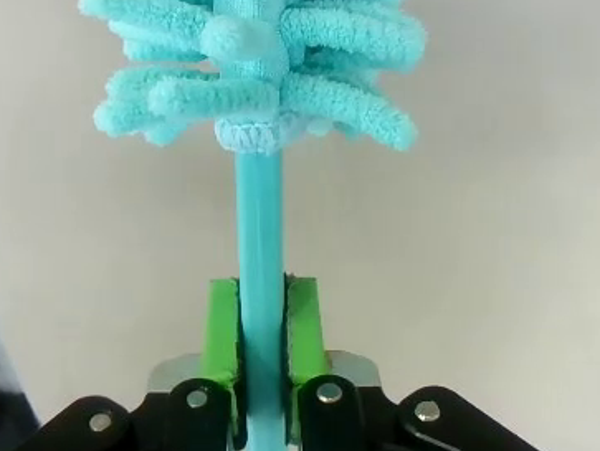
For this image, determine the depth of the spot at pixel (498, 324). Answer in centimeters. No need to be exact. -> 28
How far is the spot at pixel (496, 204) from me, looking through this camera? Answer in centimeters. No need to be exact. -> 25
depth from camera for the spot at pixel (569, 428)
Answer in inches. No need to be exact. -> 12
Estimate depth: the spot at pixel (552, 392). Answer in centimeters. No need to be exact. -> 29
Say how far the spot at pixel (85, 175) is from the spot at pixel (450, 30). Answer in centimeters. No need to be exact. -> 18
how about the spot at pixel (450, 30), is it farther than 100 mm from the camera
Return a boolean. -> True
